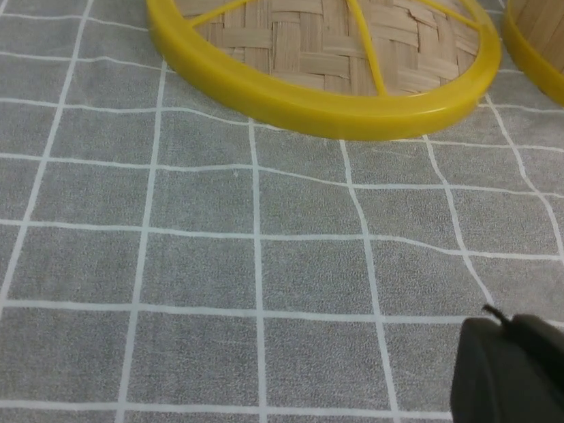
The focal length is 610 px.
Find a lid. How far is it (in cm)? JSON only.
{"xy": [322, 43], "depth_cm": 33.4}
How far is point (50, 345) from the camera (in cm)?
21.4
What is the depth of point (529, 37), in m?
0.389
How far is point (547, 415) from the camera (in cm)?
8.5
